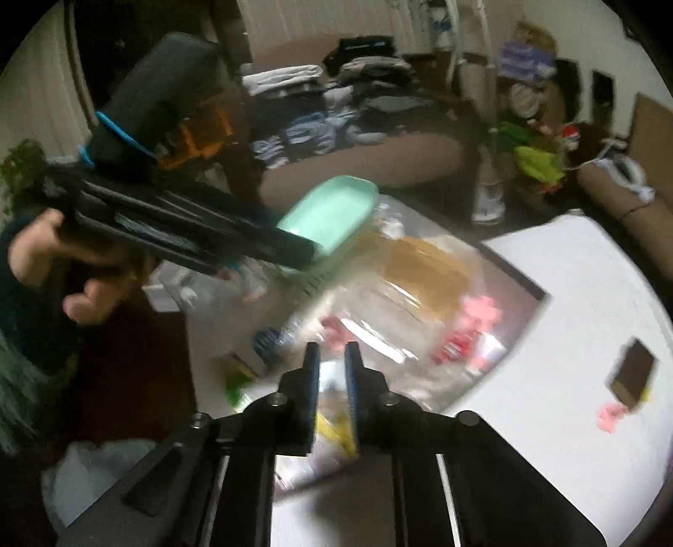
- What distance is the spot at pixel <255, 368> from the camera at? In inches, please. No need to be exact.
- 9 in
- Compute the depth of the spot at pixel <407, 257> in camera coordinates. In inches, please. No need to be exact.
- 9 in
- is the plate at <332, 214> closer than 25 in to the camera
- yes
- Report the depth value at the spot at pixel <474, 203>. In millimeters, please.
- 902 mm
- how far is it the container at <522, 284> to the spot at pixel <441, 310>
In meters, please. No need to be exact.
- 0.09 m
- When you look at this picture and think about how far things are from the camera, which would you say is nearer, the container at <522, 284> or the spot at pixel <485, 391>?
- the container at <522, 284>
